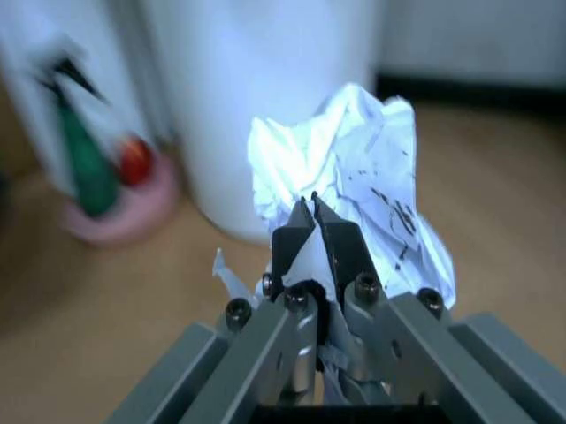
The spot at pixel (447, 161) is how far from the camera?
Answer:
That's 0.583 metres.
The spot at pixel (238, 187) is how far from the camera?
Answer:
That's 0.438 metres.
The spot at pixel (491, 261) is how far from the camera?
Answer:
That's 0.415 metres.
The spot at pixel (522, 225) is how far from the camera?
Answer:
That's 0.452 metres.
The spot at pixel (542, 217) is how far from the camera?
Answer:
That's 0.459 metres.
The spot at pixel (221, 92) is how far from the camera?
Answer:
That's 0.375 metres.
